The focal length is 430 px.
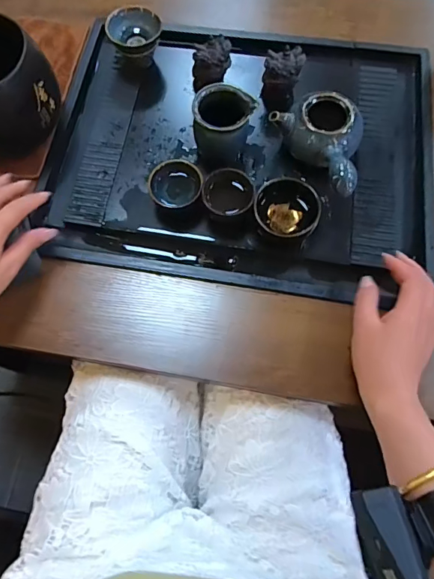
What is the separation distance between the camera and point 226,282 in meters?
0.492

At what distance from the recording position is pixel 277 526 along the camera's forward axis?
1.527ft

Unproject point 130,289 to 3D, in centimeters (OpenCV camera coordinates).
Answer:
(-10.0, 0.0, 48.9)

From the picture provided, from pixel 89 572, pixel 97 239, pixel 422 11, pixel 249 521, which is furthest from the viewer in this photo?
pixel 422 11

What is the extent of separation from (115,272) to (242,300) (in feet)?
0.489

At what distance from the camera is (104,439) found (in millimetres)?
479

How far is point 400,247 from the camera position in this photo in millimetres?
526

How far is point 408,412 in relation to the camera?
394 millimetres

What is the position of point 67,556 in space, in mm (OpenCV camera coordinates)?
(-148, 262, 443)

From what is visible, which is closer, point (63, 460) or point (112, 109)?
point (63, 460)

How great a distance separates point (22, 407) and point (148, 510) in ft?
1.947

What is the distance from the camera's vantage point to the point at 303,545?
1.486ft

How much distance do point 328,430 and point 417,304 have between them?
18.5cm

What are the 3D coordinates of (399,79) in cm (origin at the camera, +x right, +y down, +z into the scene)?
(25.6, -29.6, 59.8)

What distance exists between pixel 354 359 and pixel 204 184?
0.247m

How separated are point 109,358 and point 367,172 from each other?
38.9 centimetres

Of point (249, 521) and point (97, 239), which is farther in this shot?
point (97, 239)

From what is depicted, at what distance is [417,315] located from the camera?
1.351 feet

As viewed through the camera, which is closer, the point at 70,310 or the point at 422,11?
the point at 70,310

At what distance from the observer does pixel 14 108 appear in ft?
1.629

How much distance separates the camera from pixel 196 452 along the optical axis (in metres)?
0.577

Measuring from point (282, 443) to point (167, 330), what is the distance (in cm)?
17.2

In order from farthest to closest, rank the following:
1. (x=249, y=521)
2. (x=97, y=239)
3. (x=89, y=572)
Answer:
(x=97, y=239), (x=249, y=521), (x=89, y=572)
